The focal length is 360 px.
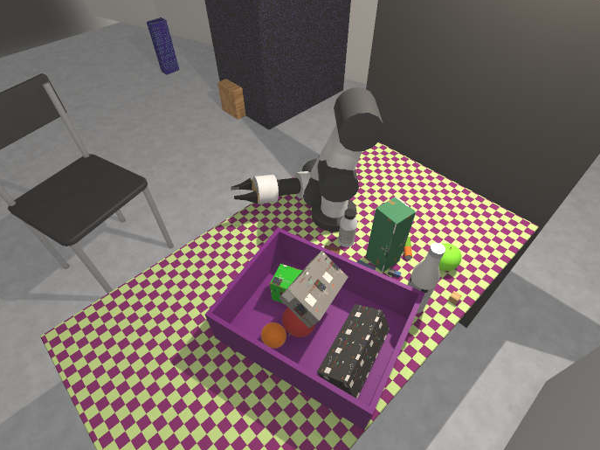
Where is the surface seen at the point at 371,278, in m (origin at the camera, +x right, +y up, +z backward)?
(0.173, -0.130, -0.871)

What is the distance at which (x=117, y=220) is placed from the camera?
2065 millimetres

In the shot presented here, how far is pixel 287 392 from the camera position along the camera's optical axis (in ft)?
2.583

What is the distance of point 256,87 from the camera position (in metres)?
2.495

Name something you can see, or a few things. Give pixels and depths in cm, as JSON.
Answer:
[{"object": "box", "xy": [389, 233], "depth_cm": 89.2}, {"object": "bottle", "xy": [427, 273], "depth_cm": 80.3}]

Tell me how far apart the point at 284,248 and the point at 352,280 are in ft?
0.679

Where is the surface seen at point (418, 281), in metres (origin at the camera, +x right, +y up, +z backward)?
(0.271, -0.131, -0.824)

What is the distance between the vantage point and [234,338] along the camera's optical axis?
789 mm

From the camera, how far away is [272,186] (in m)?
1.057

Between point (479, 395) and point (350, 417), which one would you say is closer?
point (350, 417)

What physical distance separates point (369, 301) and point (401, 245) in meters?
0.169

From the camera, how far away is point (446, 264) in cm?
96.1

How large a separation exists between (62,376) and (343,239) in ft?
2.569

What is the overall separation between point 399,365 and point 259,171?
1.732 meters

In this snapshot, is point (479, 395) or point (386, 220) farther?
point (479, 395)

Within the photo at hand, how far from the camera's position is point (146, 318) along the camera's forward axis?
91.2cm

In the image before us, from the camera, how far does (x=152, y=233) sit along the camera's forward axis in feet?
6.544
